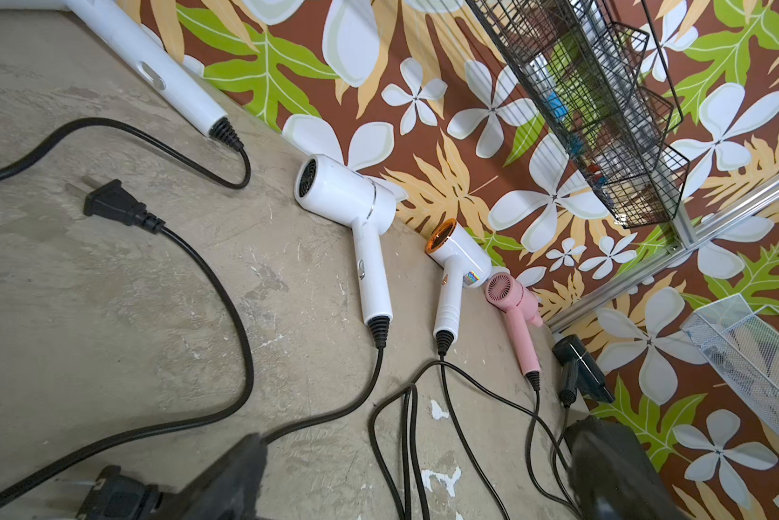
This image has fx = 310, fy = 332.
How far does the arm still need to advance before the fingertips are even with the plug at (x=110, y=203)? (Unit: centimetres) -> 15.1 centimeters
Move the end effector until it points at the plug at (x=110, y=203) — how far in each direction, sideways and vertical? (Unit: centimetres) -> left by 21.4 centimeters; up by 3.2 centimeters
